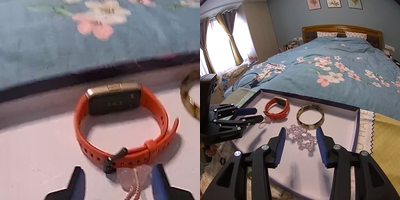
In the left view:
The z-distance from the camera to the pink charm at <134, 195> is 5.4 inches.
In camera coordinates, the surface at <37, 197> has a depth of 5.5 inches.
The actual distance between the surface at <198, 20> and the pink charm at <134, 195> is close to 17.4 inches.
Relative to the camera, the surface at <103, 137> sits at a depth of 6.7 inches.
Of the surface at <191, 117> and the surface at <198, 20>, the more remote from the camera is the surface at <198, 20>.
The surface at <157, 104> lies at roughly 6.5 inches from the camera.
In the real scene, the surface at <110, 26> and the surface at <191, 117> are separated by 10.7 inches, point to point.
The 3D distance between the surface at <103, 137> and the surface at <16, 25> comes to 12.1 inches.
